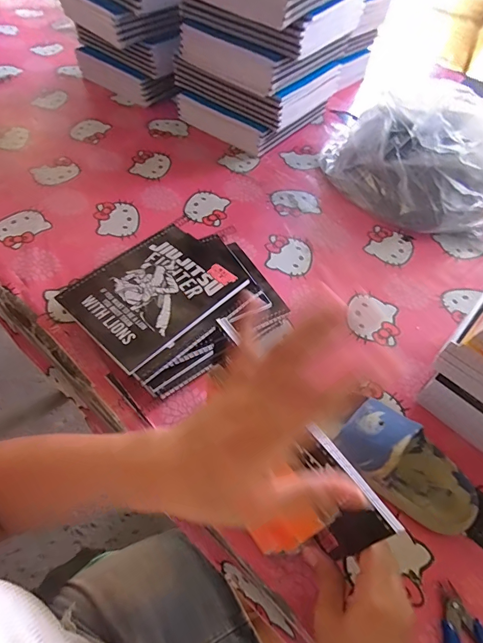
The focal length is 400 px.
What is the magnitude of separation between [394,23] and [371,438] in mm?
1690

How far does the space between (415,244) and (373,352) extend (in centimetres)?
23.7

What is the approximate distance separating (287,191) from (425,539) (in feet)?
1.81

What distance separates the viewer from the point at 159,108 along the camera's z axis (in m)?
0.83

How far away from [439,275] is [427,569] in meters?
0.40

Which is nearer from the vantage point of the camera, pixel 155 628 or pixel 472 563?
pixel 472 563

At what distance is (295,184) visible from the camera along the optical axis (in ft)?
2.41

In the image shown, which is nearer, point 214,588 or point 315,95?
point 214,588

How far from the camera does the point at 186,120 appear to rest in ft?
2.71

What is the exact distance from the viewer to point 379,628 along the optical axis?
27.8 centimetres

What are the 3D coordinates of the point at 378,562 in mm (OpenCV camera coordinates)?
(97, 172, 297)

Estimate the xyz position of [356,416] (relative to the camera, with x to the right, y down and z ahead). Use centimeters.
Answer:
(11.8, 9.9, 42.8)

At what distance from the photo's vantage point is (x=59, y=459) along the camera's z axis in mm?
286

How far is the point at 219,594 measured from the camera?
20.16 inches

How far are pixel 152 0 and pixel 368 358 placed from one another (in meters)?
0.71

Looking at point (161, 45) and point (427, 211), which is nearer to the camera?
point (427, 211)

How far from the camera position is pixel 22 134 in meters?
0.74

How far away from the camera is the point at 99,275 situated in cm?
50.2

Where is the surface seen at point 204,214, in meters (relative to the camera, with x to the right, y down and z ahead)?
(-0.062, -0.177, 0.665)

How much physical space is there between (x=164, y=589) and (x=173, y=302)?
35.0 cm

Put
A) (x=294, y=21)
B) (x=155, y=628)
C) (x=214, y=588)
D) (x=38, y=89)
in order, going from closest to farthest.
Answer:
(x=155, y=628), (x=214, y=588), (x=294, y=21), (x=38, y=89)

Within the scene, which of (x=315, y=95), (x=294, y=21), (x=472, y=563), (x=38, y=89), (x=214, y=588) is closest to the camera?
(x=472, y=563)

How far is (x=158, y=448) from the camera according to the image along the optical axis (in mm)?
248
